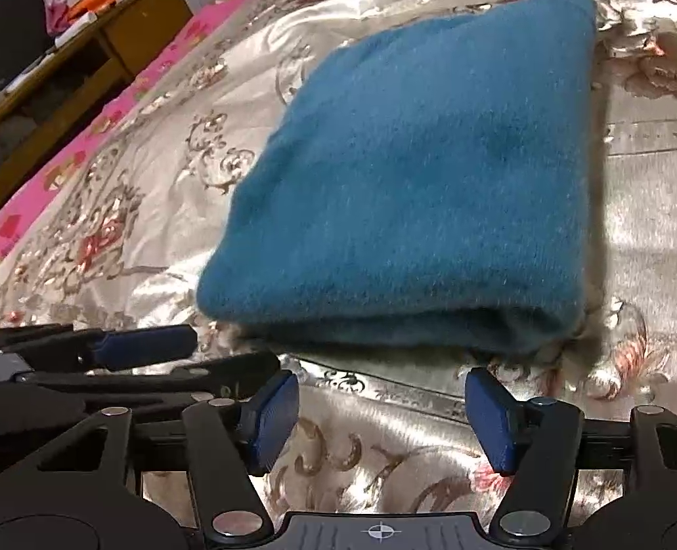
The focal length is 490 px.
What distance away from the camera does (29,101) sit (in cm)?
111.1

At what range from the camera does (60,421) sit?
112 mm

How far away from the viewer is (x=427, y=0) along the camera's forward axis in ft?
1.75

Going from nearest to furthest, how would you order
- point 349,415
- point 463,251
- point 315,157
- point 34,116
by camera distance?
point 463,251
point 349,415
point 315,157
point 34,116

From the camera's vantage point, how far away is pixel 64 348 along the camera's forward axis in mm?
191

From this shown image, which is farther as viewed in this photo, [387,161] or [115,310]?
[115,310]

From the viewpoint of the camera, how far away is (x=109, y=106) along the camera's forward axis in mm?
853

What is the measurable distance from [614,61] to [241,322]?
34.2cm

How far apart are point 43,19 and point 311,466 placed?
5.770 feet

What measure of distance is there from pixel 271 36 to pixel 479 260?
551mm

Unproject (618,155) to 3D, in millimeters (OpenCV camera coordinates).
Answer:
(174, -75, 264)

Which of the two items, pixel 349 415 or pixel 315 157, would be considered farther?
pixel 315 157

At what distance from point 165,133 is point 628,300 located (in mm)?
520

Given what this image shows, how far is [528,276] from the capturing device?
0.18 meters

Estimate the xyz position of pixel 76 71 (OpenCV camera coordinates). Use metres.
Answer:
(-0.796, -0.594, 1.222)

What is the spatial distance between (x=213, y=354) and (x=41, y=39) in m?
1.61

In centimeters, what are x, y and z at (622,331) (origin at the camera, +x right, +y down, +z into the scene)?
(13.1, 2.7, 19.9)

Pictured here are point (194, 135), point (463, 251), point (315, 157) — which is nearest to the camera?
point (463, 251)

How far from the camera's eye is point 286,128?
0.32m

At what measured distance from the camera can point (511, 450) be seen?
8.3 centimetres

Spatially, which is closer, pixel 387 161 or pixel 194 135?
pixel 387 161

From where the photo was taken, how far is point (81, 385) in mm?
137

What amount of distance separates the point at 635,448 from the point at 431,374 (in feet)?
0.53
